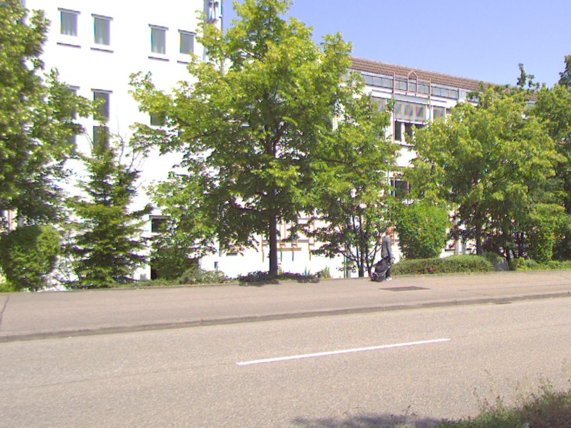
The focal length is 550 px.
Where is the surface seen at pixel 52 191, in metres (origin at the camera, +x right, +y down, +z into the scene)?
(-6.05, -0.58, 15.48)

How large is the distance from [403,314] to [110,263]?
28.2ft

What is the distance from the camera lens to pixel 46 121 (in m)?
13.3

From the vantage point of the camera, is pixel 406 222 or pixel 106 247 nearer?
pixel 106 247

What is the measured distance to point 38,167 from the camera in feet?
48.7

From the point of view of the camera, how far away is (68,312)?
35.4 ft

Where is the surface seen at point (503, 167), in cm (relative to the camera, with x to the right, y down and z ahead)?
(821, -169, 2002)

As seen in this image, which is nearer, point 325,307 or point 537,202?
point 325,307

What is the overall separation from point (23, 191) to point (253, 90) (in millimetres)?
6141

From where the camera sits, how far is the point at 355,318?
33.1 feet

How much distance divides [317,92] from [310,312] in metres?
6.10

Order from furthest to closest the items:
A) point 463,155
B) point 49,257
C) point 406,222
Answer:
point 463,155
point 406,222
point 49,257

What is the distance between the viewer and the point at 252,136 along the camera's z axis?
14849mm

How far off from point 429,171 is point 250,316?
12288 millimetres

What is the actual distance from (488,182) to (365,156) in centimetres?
678

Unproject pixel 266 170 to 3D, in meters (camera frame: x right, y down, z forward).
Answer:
(-0.48, -1.16, 15.48)

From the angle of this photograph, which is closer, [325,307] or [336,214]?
[325,307]

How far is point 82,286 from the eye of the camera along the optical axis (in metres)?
14.2

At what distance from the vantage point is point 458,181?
68.7 feet

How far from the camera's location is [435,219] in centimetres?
1906

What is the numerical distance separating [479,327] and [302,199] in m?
7.39

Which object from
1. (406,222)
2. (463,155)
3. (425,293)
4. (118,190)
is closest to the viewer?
(425,293)

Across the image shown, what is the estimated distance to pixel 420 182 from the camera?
2241cm
